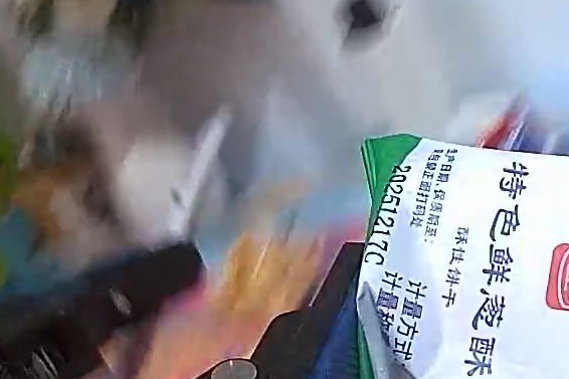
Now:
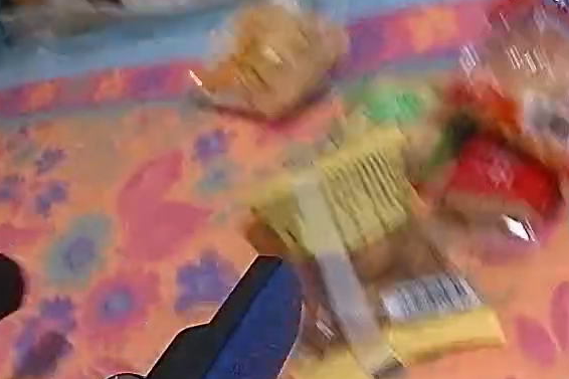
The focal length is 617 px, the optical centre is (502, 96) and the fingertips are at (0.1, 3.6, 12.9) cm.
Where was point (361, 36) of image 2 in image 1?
[334, 243]
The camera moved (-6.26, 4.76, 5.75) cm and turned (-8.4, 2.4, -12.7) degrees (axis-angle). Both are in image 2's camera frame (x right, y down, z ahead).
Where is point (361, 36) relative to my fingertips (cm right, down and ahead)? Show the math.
Same point in image 1: (334, 243)
Lens distortion: too large to triangulate
Depth ≈ 32.5 cm
Right of the camera ≈ -7.6 cm
Down from the camera ≈ -3.2 cm
From the fingertips = (right, down, depth) − fingertips = (-7.6, -3.2, 32.5) − (0.1, 3.6, 12.9) = (-7.7, -6.8, 19.6) cm
If I closed now, would that point be between the fingertips? no
